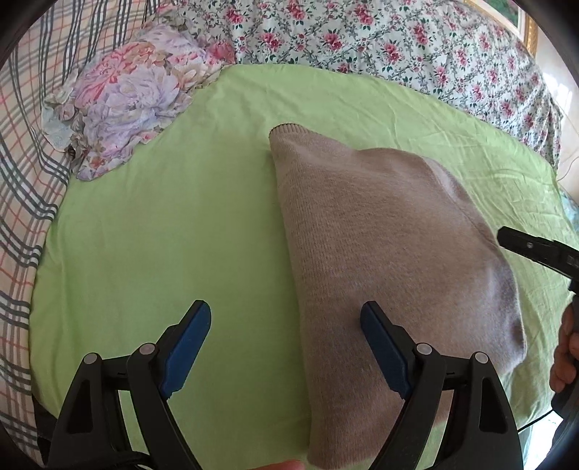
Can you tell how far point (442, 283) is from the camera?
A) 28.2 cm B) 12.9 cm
B
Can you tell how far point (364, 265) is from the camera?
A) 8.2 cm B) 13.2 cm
B
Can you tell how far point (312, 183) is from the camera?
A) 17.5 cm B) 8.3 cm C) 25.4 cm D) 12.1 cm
A
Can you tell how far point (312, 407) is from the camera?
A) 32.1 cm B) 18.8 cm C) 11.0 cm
C
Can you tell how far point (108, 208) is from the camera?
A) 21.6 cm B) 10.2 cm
A
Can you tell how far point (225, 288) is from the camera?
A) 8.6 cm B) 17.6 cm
B
